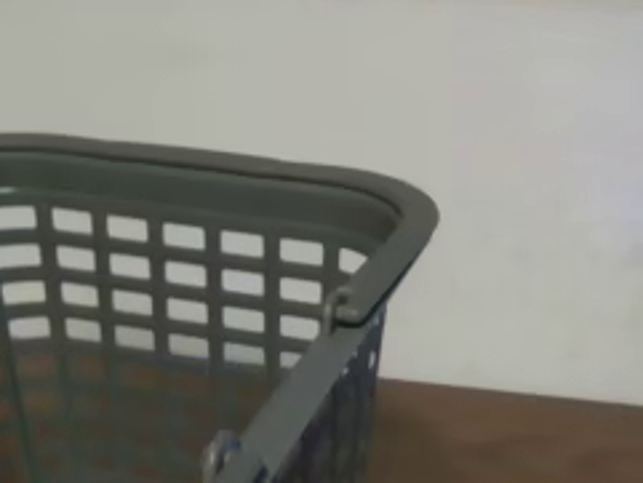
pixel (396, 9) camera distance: 27.5 inches
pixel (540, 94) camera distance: 27.1 inches
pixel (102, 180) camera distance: 20.2 inches
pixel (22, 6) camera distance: 31.1 inches
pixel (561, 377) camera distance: 30.2 inches
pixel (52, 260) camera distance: 21.3 inches
